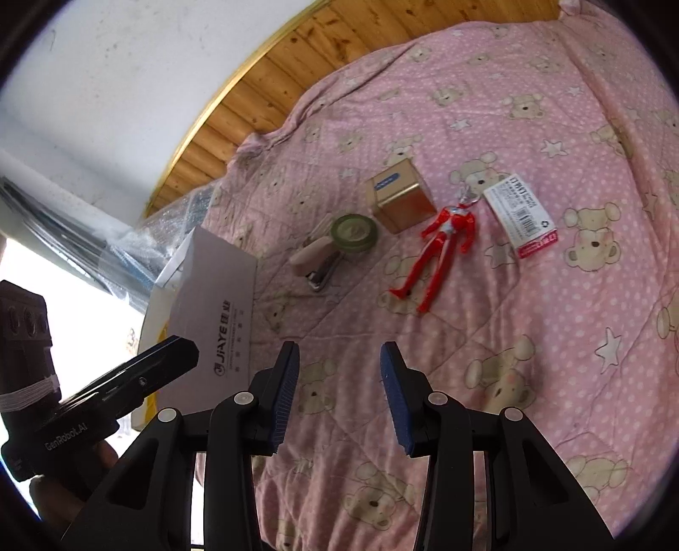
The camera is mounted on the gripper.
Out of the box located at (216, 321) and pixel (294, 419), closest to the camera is pixel (294, 419).
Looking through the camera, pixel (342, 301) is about 26.5 centimetres away.
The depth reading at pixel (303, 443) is 21.9 centimetres.
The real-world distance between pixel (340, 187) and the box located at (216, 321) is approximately 24.8 centimetres.
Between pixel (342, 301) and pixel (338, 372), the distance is 7.2 centimetres.
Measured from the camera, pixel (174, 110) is 51.9 centimetres away.
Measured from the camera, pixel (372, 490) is 15.7 centimetres away.
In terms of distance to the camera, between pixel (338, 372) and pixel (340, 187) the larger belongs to pixel (340, 187).
